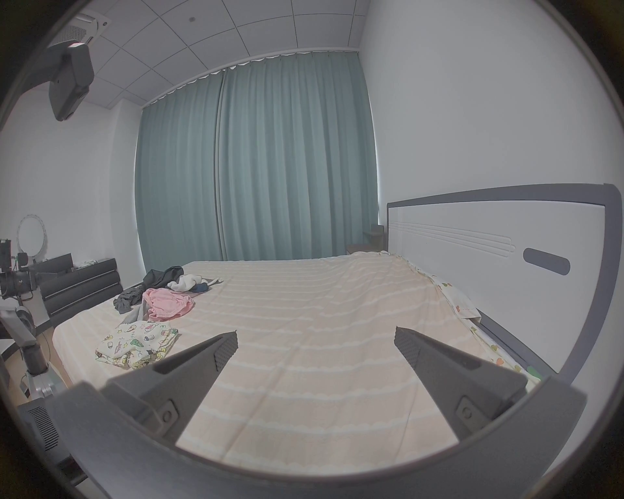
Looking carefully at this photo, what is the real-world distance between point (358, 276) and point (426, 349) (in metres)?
0.77

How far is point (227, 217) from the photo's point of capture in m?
1.74

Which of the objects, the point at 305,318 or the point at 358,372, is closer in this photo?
the point at 358,372

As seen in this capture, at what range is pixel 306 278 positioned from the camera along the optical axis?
1007 millimetres

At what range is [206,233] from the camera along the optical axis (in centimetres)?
177.9

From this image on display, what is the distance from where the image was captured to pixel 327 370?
35.9cm

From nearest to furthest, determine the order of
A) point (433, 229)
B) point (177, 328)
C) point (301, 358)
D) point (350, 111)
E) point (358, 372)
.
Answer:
point (358, 372), point (301, 358), point (177, 328), point (433, 229), point (350, 111)

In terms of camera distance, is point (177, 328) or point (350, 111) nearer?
point (177, 328)

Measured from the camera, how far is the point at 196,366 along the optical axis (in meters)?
0.05

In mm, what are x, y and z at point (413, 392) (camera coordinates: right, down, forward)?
(205, 287, 242)

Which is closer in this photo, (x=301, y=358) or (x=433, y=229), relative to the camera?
(x=301, y=358)

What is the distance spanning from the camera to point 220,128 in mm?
1519

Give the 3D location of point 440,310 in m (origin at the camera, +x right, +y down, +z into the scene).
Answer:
(0.404, 0.189, 0.433)

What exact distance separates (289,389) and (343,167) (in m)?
1.80

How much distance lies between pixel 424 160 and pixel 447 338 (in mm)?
887

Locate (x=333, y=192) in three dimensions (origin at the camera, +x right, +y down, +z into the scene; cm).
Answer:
(22.9, -58.8, 168.4)

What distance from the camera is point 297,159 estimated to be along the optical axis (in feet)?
5.23

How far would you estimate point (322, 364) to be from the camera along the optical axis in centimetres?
38.2

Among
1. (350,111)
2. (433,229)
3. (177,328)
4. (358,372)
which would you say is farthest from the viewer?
(350,111)

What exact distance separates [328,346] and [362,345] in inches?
3.81

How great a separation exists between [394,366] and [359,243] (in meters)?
1.59

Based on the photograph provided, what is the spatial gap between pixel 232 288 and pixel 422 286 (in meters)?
0.94

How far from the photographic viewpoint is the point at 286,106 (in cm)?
148.0
